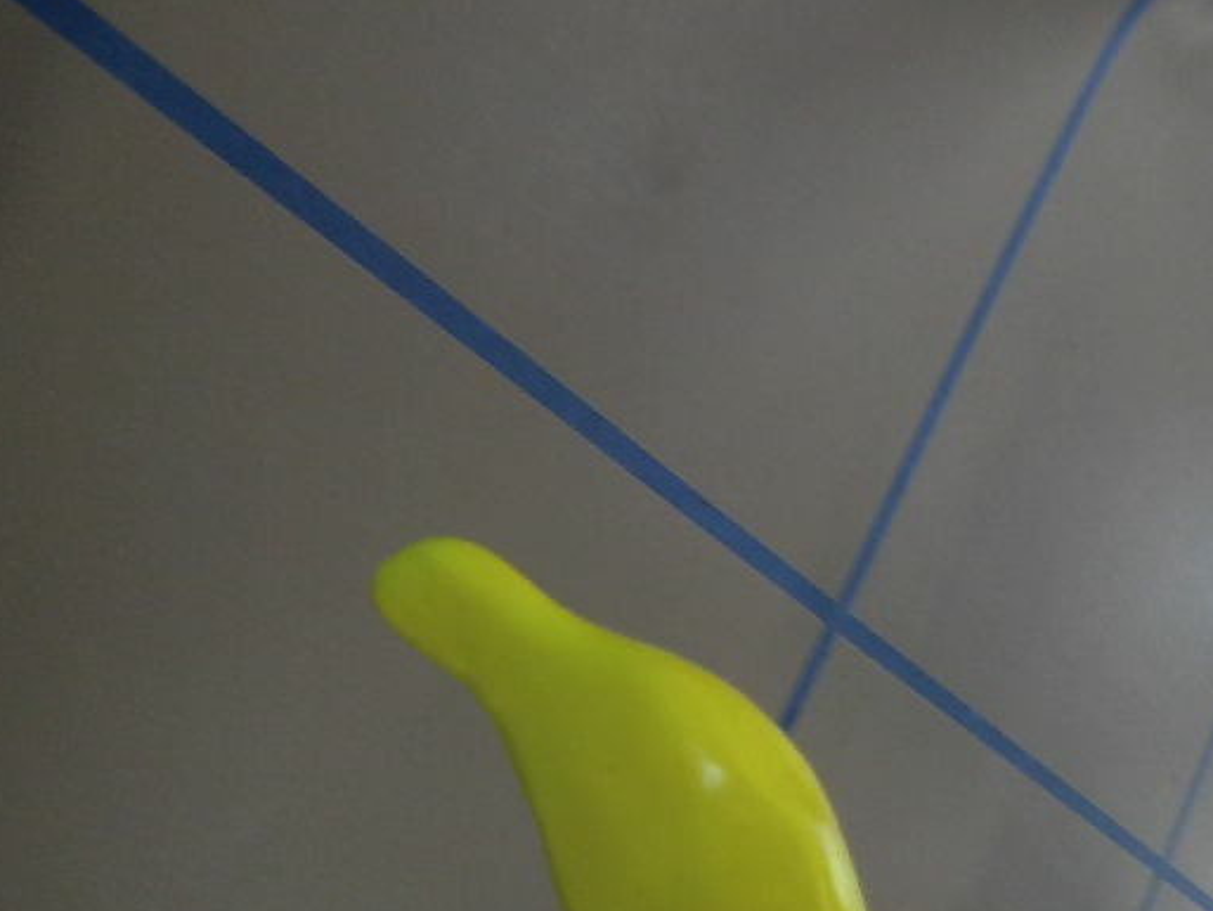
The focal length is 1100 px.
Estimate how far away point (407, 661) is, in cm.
35.1
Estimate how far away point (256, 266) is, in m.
0.300
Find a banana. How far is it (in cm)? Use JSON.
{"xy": [698, 853], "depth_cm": 12.6}
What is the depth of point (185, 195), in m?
0.286
